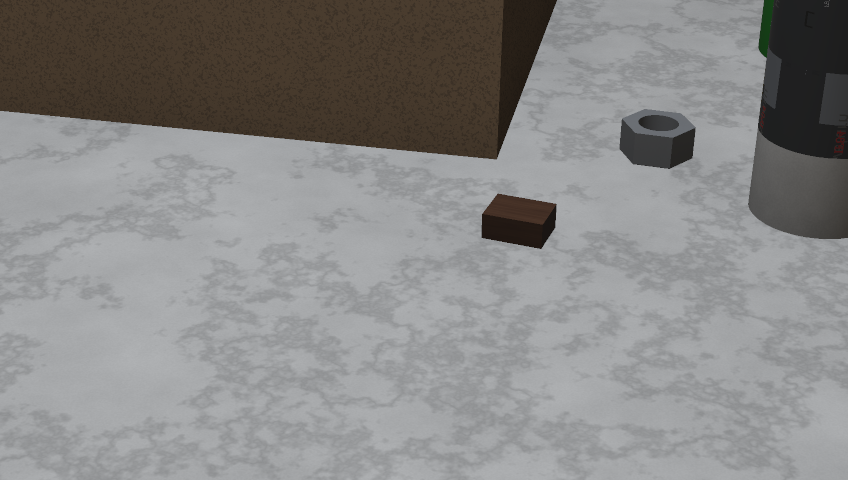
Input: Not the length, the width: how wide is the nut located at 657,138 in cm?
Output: 3.6
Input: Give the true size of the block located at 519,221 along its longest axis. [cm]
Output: 3.3
